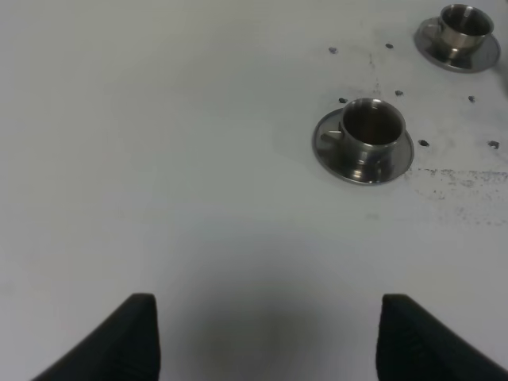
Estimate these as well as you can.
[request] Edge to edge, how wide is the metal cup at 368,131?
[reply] 56 mm
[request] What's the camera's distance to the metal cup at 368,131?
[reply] 440 mm
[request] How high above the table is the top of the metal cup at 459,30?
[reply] 36 mm
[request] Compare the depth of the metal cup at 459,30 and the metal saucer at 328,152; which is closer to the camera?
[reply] the metal saucer
